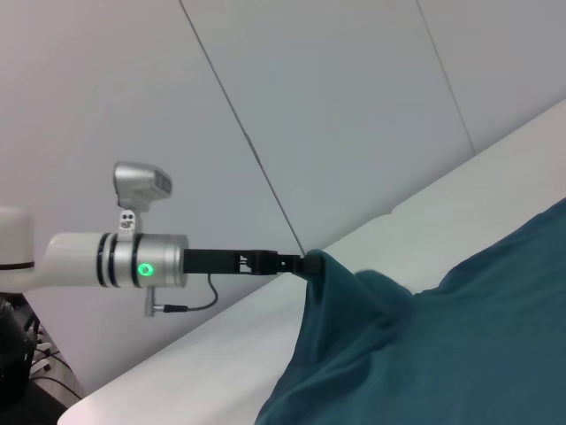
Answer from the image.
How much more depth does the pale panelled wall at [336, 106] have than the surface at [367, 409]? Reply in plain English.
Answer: Around 46.4 cm, I think.
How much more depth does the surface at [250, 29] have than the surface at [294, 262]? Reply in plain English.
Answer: Around 26.7 cm, I think.
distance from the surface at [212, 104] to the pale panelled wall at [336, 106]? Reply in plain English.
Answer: roughly 21.1 cm
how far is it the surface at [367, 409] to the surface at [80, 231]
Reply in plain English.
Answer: About 52.3 cm.
